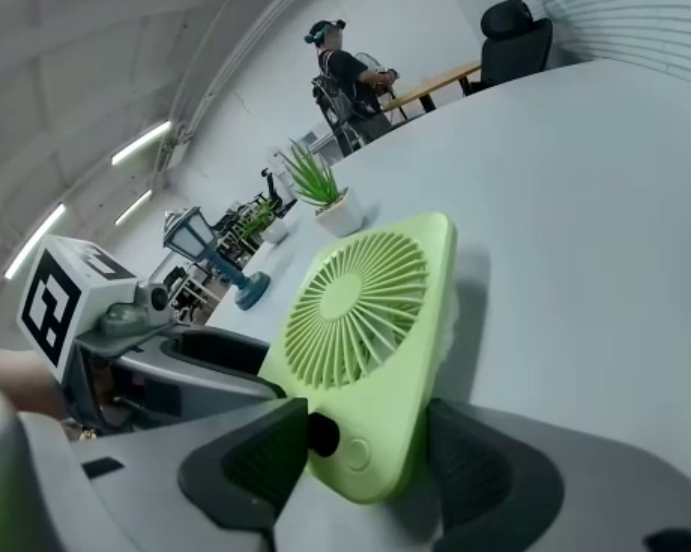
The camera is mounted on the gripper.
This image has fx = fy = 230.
Based on this photo, what's the distance between the surface at x=496, y=270 and the fan at x=368, y=332?
1: 92 millimeters
2: 184 millimeters
3: 734 millimeters
4: 367 millimeters
1
Figure out whether the surface at x=239, y=185 or the surface at x=448, y=257 is nearer the camera.
1: the surface at x=239, y=185
2: the surface at x=448, y=257
2
Distance between the surface at x=448, y=257 and the surface at x=164, y=186 please
1: 14641 millimeters
2: 7701 millimeters
3: 4050 millimeters
4: 27837 millimeters
2
I'd like the distance from the camera to the fan at x=368, y=332.
1: 74 millimeters
2: 37 millimeters
3: 52 millimeters
4: 106 millimeters
4
For the surface at x=164, y=186 and the surface at x=512, y=299, whose distance to the camera is larger?
1: the surface at x=164, y=186
2: the surface at x=512, y=299
1
The surface at x=496, y=270 nearer to the lens than the surface at x=355, y=369?
1: No
2: Yes
1
The surface at x=400, y=318 is how far from the camera?
1: 49 millimeters
2: 101 millimeters
2
